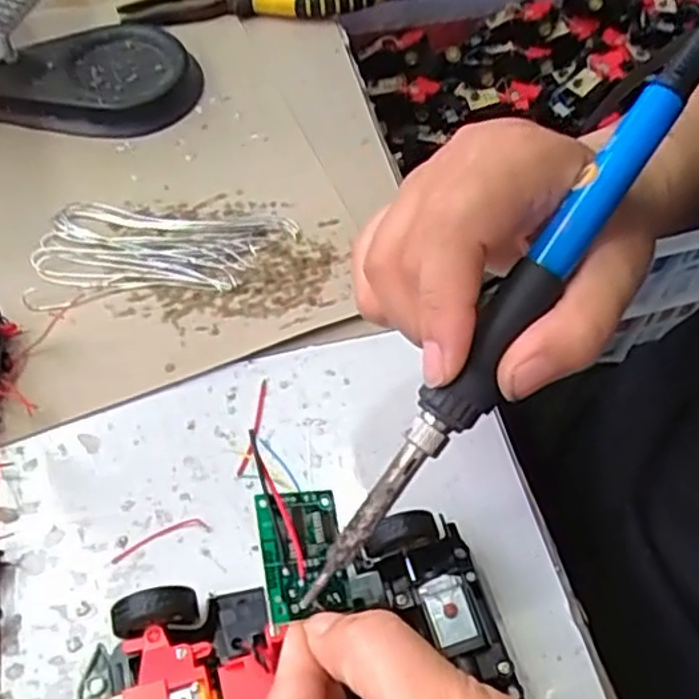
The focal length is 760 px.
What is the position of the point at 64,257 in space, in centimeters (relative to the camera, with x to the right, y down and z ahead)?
(-13.7, -4.4, 37.9)

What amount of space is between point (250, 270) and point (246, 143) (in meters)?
0.090

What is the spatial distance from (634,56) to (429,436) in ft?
3.444

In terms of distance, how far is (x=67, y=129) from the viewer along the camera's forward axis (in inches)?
16.91

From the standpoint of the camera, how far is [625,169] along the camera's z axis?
22.2 centimetres

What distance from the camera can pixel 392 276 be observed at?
242 millimetres

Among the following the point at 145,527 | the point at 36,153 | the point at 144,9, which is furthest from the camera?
the point at 144,9

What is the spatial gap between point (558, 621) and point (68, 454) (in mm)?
211

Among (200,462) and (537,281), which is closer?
(537,281)

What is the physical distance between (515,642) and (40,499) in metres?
0.197

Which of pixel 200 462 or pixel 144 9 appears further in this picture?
pixel 144 9

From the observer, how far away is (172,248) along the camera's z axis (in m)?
0.384

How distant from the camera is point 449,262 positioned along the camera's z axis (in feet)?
0.683

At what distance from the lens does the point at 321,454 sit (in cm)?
32.3

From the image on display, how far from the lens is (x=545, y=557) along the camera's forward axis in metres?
0.296

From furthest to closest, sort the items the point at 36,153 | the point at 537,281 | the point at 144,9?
the point at 144,9, the point at 36,153, the point at 537,281

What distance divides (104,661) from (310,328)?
6.39 inches

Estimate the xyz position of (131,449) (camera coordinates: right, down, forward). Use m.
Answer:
(-0.092, 0.042, 0.327)

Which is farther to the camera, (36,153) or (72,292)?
(36,153)

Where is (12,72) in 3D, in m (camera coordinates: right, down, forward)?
(-0.180, -0.148, 0.429)

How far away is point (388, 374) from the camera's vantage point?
0.346m

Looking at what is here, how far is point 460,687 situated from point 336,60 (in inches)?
14.75

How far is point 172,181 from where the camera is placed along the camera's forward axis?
409 millimetres
